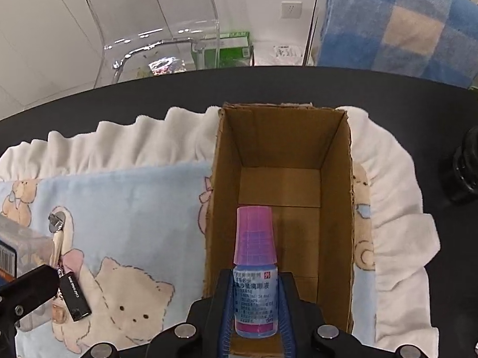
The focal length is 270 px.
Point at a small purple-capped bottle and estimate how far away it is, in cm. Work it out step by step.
Position in the image: (254, 254)
Edge pixels: (233, 272), (277, 271)
Size in the image = √((277 - 233)² + (272 - 271)²) = 44 px
Actual size ≈ 1.9 cm
Depth = focal length · actual size / size in the image = 270 · 1.9 / 44 = 11.7 cm
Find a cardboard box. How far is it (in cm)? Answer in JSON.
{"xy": [284, 157], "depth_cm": 30.9}
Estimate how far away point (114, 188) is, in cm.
36.3
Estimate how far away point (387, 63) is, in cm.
52.5
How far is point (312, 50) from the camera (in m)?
0.564
